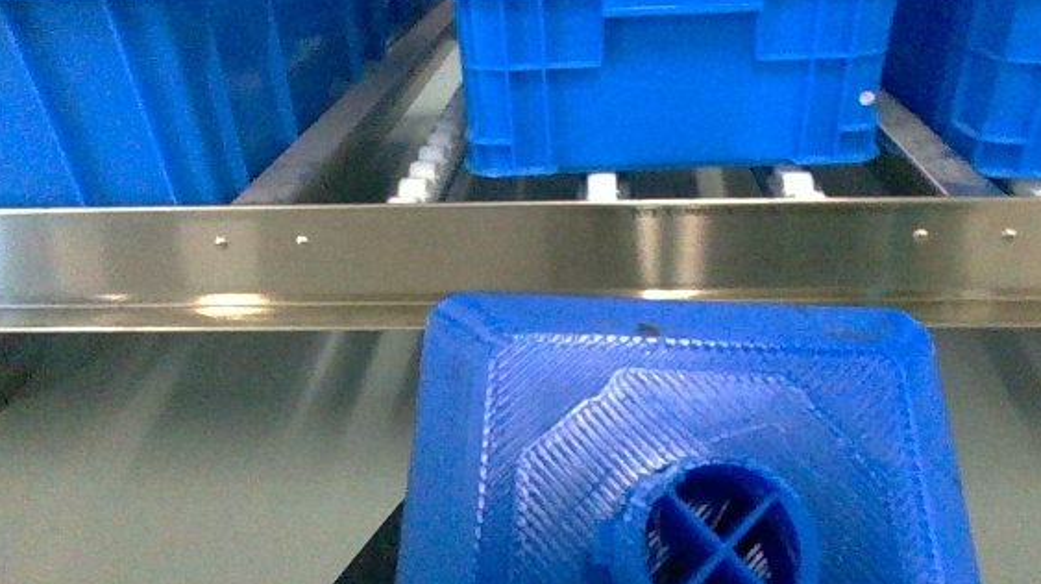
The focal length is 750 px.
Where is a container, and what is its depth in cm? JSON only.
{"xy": [627, 48], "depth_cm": 51.0}
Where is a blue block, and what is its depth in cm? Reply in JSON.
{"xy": [686, 520], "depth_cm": 6.3}
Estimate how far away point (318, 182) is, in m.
0.547
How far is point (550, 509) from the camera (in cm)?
6.3
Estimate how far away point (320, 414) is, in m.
0.858
